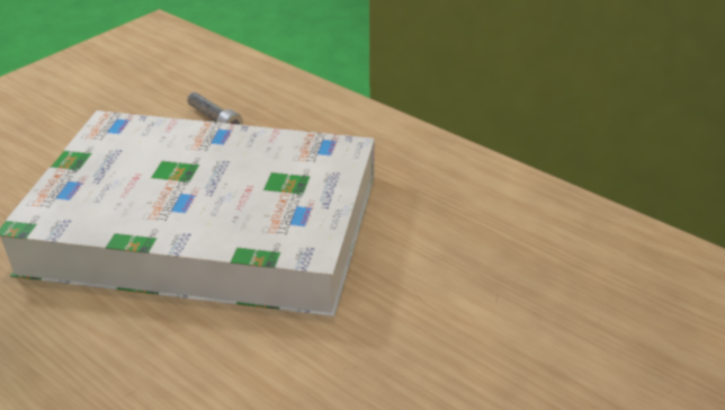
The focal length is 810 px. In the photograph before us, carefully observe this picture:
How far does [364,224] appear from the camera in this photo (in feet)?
1.791

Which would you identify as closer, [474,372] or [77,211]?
[474,372]

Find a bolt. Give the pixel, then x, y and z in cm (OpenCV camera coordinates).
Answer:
(214, 110), at (-11.4, -7.3, 63.2)

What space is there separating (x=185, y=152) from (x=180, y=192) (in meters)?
0.044

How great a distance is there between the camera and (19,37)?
7.435 ft

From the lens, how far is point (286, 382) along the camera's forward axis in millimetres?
443

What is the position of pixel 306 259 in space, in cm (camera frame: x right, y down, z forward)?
(-3.2, 3.1, 46.9)

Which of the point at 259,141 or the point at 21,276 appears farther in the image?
the point at 259,141

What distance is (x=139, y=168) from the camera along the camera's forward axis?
0.539m

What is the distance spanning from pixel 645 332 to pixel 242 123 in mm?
334

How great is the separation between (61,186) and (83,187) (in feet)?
0.047

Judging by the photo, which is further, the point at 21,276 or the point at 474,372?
the point at 21,276

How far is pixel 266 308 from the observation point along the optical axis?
1.596 ft

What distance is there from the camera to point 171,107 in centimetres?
66.2

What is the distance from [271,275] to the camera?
0.471 meters

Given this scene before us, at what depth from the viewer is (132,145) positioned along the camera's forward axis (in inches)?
22.01

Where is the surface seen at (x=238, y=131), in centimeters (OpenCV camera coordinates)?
(-8.7, -5.2, 57.3)

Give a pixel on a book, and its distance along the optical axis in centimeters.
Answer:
(197, 212), 50.3 centimeters

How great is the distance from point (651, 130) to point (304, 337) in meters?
0.591
